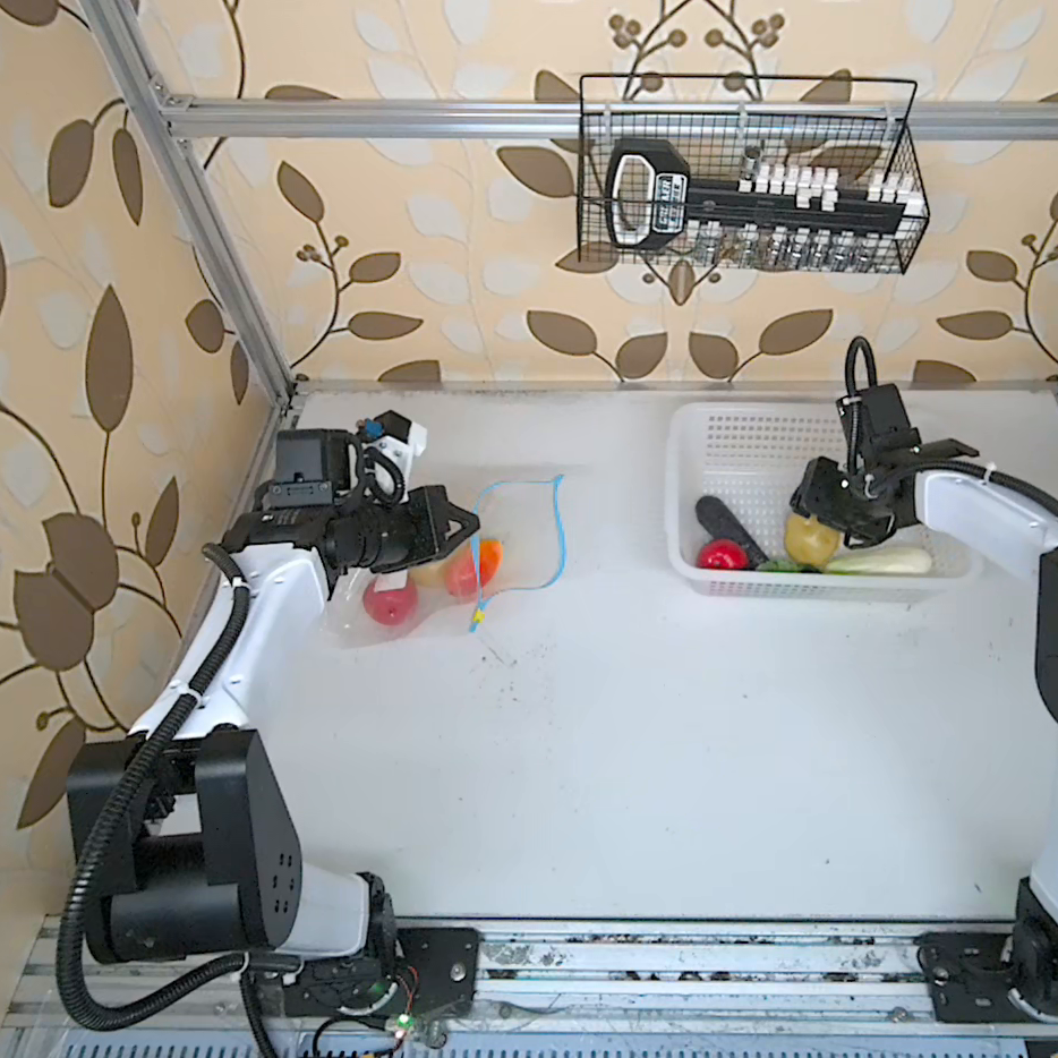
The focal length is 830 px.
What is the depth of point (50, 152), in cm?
79.0
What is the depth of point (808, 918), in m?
0.788
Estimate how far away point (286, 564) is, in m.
0.578
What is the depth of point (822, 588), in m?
0.952
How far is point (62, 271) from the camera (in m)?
0.809
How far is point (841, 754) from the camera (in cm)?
91.7
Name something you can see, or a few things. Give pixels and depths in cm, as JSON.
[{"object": "red toy tomato", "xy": [723, 555], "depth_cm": 97.0}, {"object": "clear zip top bag", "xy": [519, 544], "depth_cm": 107.0}, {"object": "dark toy eggplant", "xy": [719, 522], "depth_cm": 102.6}, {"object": "red yellow toy mango", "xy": [476, 562], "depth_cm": 84.7}, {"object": "red toy apple", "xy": [392, 606], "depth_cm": 94.9}, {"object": "aluminium base rail", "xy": [542, 1004], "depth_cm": 73.9}]
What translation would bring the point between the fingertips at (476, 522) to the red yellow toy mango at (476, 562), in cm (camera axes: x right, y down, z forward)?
0.2, 4.0, -0.9
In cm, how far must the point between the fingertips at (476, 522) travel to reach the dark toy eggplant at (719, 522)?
31.9
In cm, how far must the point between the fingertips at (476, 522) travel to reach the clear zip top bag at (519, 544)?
21.8
